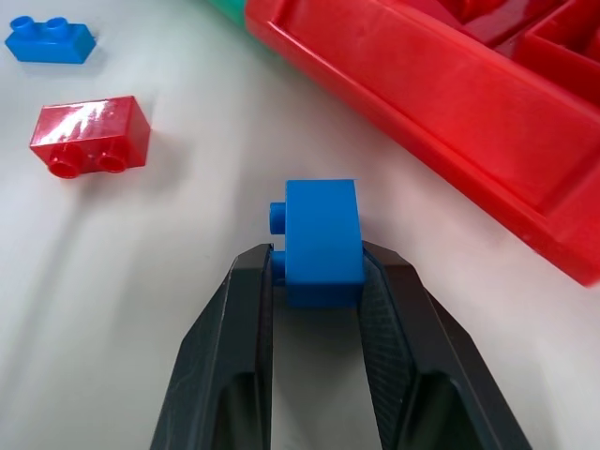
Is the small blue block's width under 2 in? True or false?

True

